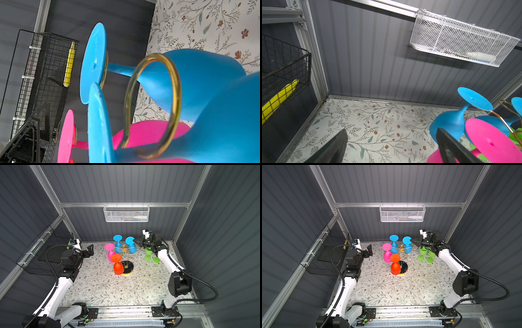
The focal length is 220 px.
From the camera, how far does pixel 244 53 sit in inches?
16.85

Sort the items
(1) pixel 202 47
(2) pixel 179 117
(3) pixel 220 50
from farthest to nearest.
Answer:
(1) pixel 202 47, (3) pixel 220 50, (2) pixel 179 117

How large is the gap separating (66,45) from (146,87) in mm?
538

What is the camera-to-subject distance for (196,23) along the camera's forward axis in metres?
0.564

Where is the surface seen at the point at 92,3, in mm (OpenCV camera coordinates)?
(-133, -257, 755)

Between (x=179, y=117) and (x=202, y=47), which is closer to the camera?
(x=179, y=117)

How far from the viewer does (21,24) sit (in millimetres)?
680

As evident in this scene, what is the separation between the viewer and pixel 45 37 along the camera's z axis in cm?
68.9

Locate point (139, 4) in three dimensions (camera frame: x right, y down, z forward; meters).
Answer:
(0.033, -0.274, 0.824)

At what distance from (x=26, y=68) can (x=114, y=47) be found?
0.305 meters

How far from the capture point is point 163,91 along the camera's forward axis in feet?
0.779

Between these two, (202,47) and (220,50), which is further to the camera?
(202,47)

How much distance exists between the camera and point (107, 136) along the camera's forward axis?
0.293 feet

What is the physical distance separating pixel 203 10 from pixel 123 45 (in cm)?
34.3

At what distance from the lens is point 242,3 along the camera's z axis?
0.444m

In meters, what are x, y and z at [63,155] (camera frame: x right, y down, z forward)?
(-0.084, 0.084, 0.279)

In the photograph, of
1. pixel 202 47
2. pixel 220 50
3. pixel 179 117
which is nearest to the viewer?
pixel 179 117

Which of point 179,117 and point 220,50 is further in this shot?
point 220,50

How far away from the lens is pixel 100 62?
0.203m

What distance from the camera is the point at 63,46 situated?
28.13 inches

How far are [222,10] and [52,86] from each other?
0.493 m

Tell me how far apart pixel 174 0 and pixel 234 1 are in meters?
0.242

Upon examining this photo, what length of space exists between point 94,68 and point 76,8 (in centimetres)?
58.5
